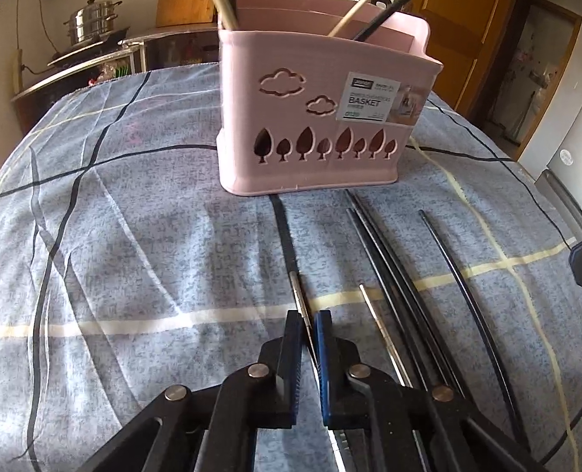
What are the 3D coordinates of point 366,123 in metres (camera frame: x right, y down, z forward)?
(0.050, -0.077, 0.165)

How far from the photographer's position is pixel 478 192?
0.713 ft

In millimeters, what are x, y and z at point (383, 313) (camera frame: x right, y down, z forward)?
(49, 41, 132)

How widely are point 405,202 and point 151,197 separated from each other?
0.187 m

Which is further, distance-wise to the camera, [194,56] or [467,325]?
[194,56]

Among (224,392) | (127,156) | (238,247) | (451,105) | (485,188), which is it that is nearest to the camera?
(224,392)

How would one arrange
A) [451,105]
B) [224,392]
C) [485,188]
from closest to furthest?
[224,392], [485,188], [451,105]

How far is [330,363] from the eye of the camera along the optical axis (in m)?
0.081

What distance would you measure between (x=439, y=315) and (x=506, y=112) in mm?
3816

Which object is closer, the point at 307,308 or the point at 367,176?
the point at 307,308

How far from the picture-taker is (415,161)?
234 mm

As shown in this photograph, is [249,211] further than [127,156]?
No

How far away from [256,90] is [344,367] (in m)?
0.138

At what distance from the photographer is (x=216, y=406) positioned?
0.199 ft

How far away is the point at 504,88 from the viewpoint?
6.728 ft

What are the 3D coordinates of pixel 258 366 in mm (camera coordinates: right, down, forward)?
(-11, 42, 79)

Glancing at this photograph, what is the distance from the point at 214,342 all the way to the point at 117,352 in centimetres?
5.2

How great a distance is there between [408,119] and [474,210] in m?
0.104

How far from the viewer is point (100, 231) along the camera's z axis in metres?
0.144

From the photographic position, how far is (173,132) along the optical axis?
0.224 metres

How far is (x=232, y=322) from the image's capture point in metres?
0.121

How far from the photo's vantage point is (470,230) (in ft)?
0.593
